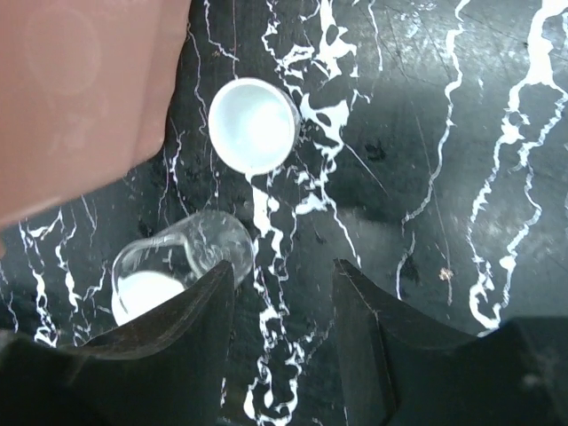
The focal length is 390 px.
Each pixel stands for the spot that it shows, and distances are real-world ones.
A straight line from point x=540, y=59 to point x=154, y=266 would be 0.246 m long.
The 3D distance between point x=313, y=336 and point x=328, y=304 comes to 0.028 m.
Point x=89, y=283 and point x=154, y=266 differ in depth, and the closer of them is point x=154, y=266.
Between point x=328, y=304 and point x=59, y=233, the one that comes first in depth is point x=328, y=304.
